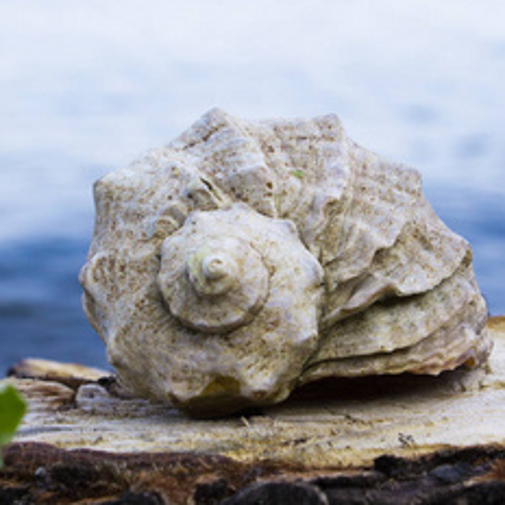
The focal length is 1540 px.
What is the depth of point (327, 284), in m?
0.416
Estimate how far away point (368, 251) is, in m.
0.419
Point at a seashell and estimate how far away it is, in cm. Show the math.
Position in the image: (273, 266)
Edge pixels: (90, 257), (473, 279)
Apparent span = sqrt((473 - 90)^2 + (279 - 257)^2) = 384 px
True span: about 10.4 cm
Distance = focal length * true span / apparent span = 1540 * 10.4 / 384 = 41.7 cm
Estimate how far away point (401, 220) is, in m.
0.428
